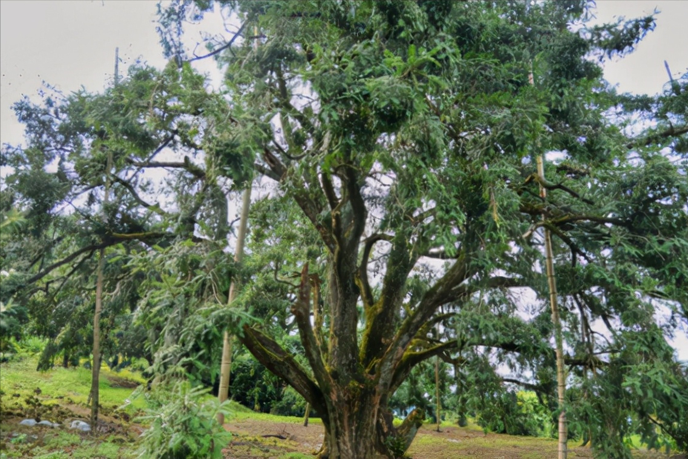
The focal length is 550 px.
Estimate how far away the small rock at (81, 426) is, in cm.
936.7
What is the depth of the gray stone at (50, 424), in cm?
913.3
